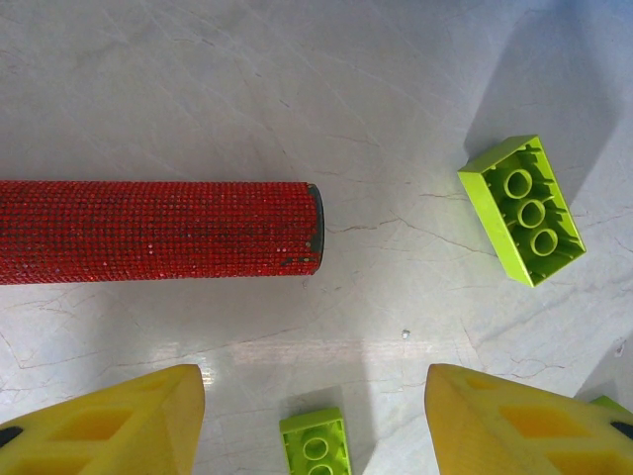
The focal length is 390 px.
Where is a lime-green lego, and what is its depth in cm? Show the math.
Location: (510, 185)
Edges: (494, 147), (555, 271)
Apparent size = sqrt((555 - 494)^2 + (271 - 147)^2) = 138 px
Real size: about 6.6 cm
Depth = focal length * real size / apparent size = 390 * 6.6 / 138 = 18.7 cm
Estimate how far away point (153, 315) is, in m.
0.178
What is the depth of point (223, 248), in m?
0.141
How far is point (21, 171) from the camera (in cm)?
15.8
